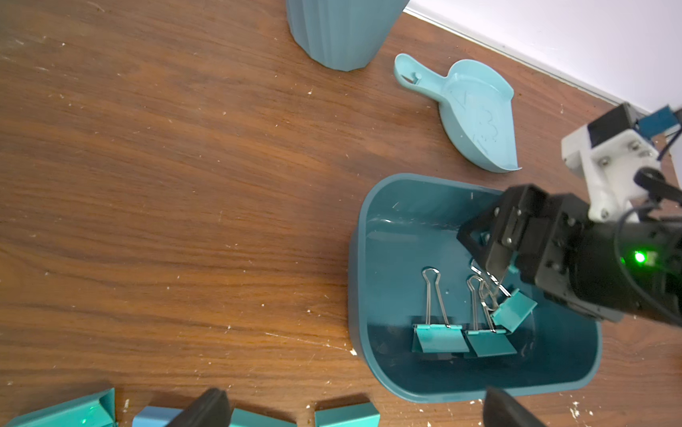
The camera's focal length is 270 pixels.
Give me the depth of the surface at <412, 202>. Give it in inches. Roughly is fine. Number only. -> 10
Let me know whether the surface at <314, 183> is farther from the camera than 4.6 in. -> yes
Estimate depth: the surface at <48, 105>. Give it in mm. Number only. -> 232
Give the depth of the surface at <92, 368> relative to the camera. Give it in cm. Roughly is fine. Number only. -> 19
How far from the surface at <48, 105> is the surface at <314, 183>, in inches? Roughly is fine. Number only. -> 9
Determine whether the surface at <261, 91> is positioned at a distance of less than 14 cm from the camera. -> no
